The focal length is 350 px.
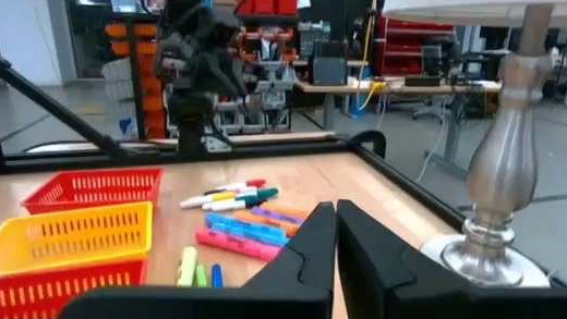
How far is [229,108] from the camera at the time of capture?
94.98 inches

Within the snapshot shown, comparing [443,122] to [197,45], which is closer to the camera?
[197,45]

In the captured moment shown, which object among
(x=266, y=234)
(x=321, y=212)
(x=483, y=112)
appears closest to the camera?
(x=321, y=212)

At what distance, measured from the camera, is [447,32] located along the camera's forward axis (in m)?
4.927

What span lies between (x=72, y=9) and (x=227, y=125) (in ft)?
13.121

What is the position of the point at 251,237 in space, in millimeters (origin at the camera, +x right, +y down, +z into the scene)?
(-40, 98, 447)

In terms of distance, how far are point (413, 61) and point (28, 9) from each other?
17.372ft

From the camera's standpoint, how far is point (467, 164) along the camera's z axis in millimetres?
3044

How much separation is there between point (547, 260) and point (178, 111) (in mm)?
2113

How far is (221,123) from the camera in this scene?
7.932 feet

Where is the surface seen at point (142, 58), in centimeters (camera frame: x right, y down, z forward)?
(-103.1, -74.3, 260.8)

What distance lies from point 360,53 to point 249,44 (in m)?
2.929

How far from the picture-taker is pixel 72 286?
0.324 meters

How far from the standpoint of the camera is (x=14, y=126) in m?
3.870

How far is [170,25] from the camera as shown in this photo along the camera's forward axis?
562 millimetres

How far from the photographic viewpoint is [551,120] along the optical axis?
4.920 meters

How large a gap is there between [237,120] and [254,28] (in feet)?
2.024

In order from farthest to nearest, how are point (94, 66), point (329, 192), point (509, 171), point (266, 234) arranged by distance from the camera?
point (94, 66) → point (329, 192) → point (266, 234) → point (509, 171)

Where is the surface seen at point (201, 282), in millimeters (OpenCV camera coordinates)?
(-87, 130, 378)

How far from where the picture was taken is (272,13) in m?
2.295

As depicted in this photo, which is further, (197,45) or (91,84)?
(91,84)

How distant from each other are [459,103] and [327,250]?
10.491ft

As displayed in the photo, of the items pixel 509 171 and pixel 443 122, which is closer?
pixel 509 171
